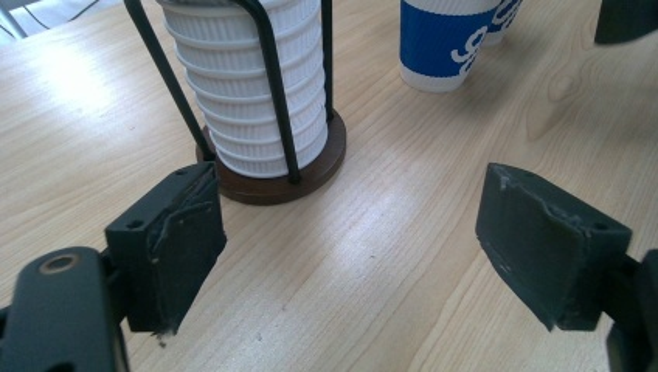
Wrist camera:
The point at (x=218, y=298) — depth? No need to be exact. Maybe 18 cm.
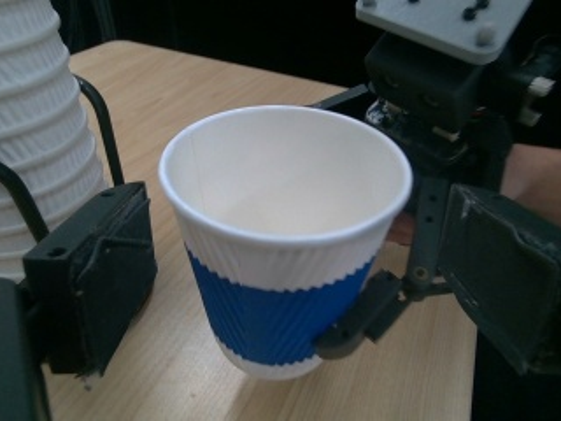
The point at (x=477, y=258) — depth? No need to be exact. Maybe 9 cm.
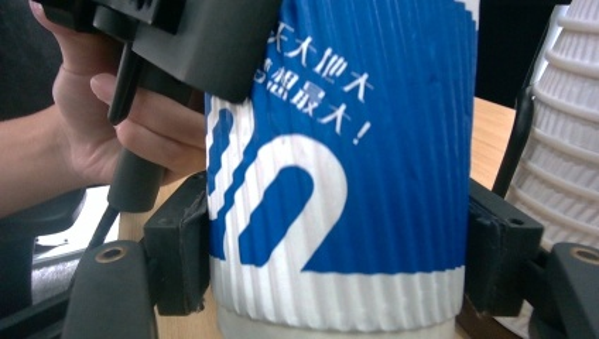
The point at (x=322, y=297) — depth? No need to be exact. Maybe 6 cm.
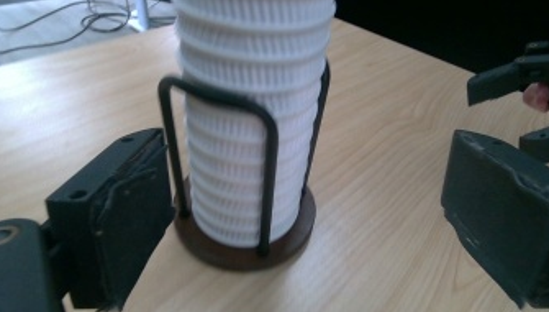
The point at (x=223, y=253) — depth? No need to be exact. Maybe 24 cm.
